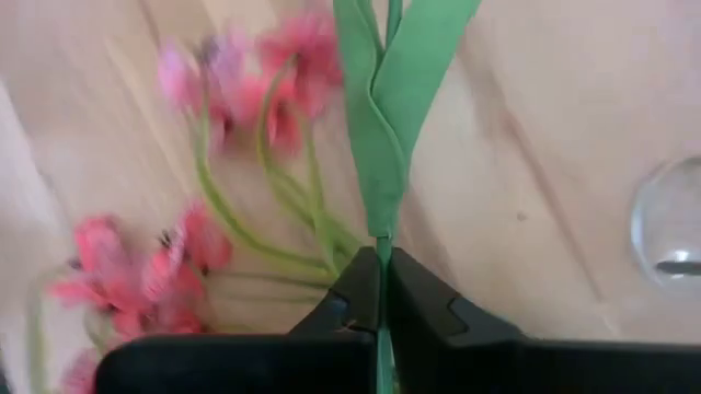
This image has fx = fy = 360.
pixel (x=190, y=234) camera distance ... 13.2 centimeters
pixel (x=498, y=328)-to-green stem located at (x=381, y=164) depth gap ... 5.6 centimeters
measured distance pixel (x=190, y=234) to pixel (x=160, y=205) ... 2.3 centimeters
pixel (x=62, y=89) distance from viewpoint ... 14.9 centimeters
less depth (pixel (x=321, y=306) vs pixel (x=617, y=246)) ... pixel (x=321, y=306)
